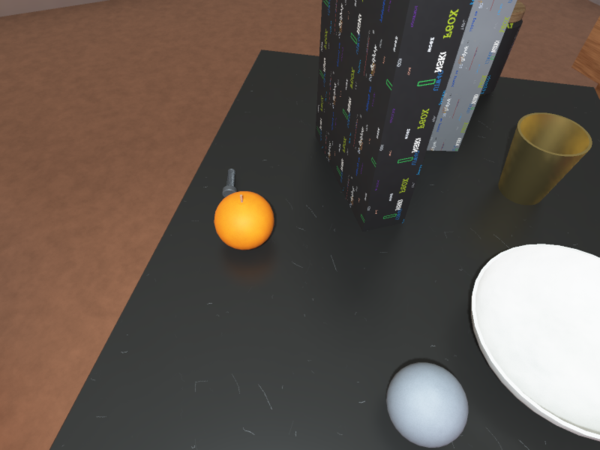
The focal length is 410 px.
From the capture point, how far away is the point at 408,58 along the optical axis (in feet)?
1.12

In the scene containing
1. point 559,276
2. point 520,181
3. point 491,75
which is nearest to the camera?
point 559,276

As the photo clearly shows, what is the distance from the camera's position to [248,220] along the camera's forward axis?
45.0 cm

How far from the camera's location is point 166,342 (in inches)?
16.52

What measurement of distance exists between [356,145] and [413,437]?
29.8 cm

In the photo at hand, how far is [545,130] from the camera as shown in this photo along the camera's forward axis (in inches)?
20.89

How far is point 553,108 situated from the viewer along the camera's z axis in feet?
2.27

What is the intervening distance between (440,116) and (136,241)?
4.426 feet

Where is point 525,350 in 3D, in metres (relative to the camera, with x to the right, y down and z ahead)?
(0.226, 0.126, 0.414)

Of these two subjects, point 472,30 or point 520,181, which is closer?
point 472,30

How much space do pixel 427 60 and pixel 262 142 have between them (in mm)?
322

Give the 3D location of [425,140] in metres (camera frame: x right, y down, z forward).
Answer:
(0.129, -0.086, 0.422)

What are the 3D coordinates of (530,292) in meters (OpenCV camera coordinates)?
(0.252, 0.074, 0.451)

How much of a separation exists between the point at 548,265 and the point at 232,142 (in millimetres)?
444

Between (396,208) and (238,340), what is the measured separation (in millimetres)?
238

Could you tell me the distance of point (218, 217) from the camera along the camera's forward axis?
1.509ft

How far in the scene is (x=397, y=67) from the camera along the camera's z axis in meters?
0.35

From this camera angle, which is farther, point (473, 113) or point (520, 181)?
point (473, 113)

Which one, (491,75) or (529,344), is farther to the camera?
(491,75)

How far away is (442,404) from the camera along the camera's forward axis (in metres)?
0.32

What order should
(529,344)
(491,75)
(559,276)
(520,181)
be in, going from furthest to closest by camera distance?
(491,75), (520,181), (559,276), (529,344)

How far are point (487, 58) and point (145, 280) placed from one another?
0.48m

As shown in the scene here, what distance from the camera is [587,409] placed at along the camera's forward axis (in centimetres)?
37.4
